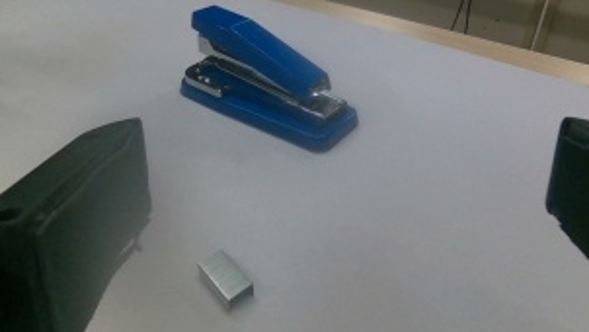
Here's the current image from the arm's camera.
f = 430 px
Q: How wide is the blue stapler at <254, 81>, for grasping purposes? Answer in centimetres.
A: Roughly 5.9cm
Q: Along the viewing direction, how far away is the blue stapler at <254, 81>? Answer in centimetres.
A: Roughly 29.3cm
